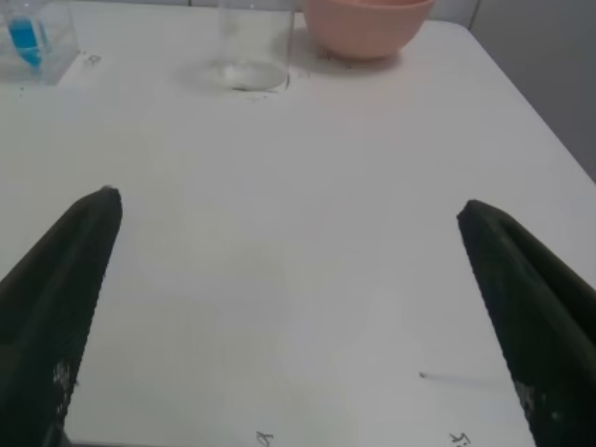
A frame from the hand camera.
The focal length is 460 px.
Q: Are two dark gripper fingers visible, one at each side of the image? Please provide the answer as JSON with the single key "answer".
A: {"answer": "yes"}
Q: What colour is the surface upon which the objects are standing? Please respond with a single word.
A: White
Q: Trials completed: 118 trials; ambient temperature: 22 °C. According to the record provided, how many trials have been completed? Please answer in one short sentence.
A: A total of 118 trials have been completed.
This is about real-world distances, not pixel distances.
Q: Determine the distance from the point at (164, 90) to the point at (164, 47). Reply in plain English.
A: That's roughly 111 mm.
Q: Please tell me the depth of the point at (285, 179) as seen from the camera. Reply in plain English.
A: Roughly 356 mm.
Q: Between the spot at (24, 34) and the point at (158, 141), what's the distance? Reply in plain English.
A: My estimate is 181 mm.
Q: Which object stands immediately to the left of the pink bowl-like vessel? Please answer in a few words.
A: A clear, transparent cylindrical container
